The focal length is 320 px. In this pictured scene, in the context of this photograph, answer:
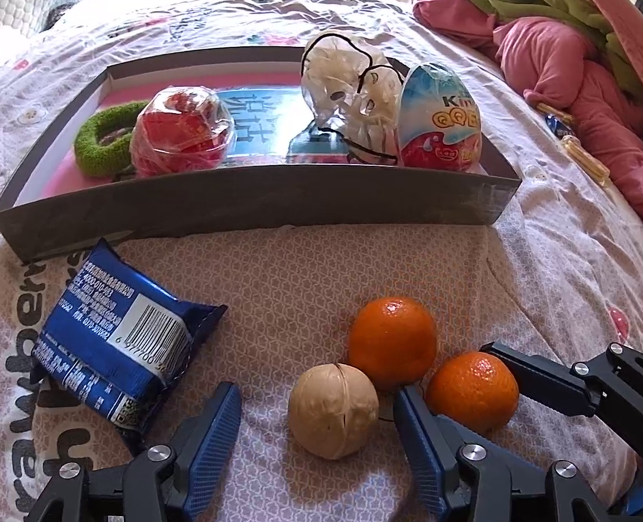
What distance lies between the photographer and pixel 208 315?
114 mm

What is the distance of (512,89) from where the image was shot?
21.20 inches

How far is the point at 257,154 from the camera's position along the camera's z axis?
188 millimetres

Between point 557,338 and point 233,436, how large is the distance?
175 millimetres

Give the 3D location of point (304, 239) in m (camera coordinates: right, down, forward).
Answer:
(-0.008, -0.010, 0.156)

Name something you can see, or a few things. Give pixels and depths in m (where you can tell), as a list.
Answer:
- green ring (101, 141)
- blue snack packet (125, 344): 0.093 m
- tan walnut (333, 412): 0.093 m
- chocolate egg (438, 118): 0.143 m
- red wrapped ball (180, 131): 0.121 m
- grey shallow tray (246, 202): 0.144 m

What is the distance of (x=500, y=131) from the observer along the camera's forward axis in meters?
0.32

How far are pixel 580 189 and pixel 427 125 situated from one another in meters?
0.27

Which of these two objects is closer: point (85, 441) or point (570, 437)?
point (85, 441)

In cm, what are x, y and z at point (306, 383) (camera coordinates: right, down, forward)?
(-0.5, 4.0, 10.1)

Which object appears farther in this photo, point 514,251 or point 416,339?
point 514,251

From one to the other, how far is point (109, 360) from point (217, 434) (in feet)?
0.15

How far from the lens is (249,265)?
14.2cm

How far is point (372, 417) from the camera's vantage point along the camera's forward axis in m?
0.10

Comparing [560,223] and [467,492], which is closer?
[467,492]

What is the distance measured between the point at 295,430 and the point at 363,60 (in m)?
0.23

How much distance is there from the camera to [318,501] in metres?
0.09

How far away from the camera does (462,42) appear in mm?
698
